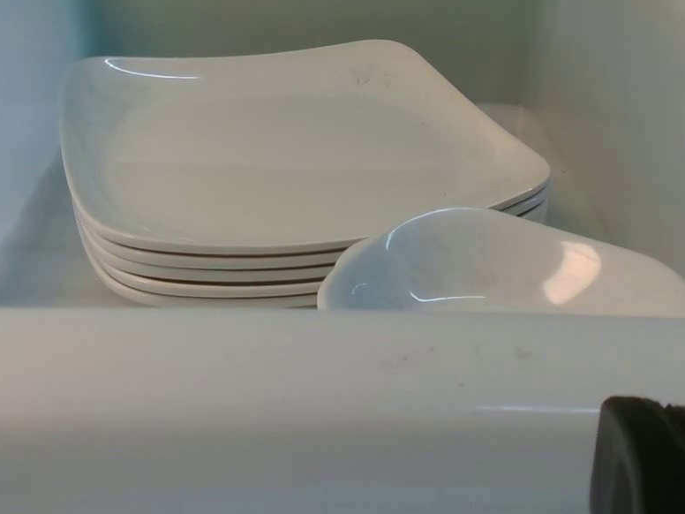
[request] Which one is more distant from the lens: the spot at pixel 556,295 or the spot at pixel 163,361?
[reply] The spot at pixel 556,295 is further away.
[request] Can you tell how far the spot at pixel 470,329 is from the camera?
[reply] Close to 5.9 inches.
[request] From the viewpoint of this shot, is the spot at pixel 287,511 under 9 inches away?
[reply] yes
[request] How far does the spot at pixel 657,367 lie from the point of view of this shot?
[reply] Roughly 5.7 inches from the viewpoint.
